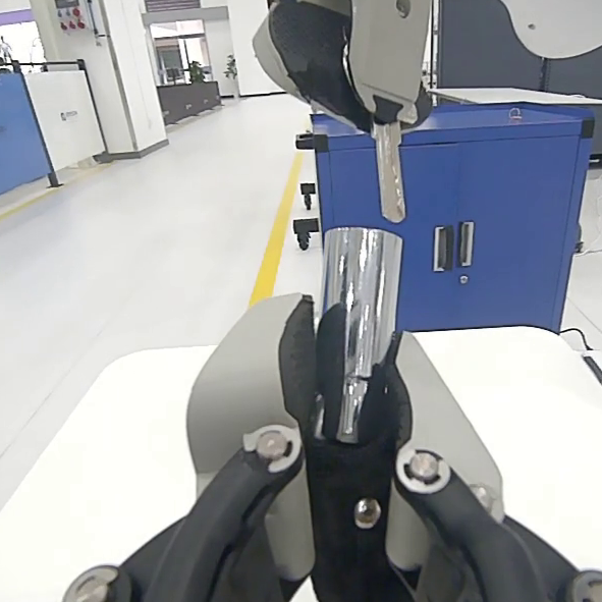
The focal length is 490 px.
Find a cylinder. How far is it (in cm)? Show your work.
Location: (364, 260)
Edges: (349, 442), (364, 228)
Apparent size = √((364 − 349)² + (442 − 228)²) = 215 px
Actual size ≈ 5.0 cm
Distance from the camera = focal length × actual size / apparent size = 490 × 5.0 / 215 = 11.4 cm
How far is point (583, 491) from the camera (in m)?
0.411
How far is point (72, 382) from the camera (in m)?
1.732
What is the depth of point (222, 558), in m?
0.076
